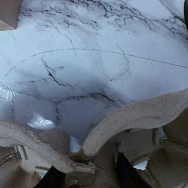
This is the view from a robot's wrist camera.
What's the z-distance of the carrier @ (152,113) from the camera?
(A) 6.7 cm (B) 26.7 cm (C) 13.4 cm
A
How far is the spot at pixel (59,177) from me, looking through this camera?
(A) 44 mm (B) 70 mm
B
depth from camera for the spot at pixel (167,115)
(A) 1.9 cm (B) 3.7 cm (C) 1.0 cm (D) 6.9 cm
D
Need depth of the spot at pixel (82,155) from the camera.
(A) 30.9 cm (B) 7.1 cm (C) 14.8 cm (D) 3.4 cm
B
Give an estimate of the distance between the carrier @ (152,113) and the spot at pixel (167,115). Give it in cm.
1.2 cm
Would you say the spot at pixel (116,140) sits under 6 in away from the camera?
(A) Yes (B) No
A
